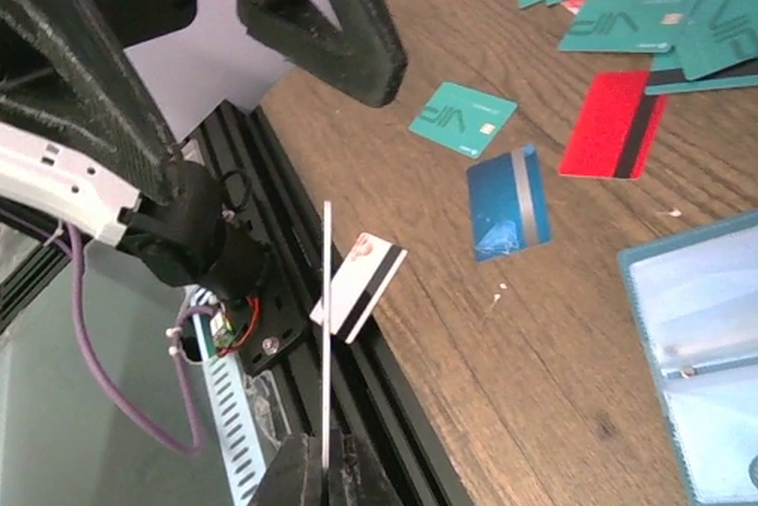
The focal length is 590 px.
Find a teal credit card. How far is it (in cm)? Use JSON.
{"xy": [640, 20], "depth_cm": 41.5}
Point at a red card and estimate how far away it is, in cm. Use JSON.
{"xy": [620, 117], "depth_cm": 39.5}
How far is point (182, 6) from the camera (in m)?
0.176
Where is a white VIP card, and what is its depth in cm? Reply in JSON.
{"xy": [359, 283], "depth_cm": 47.5}
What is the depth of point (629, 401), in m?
0.316
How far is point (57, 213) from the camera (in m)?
0.436
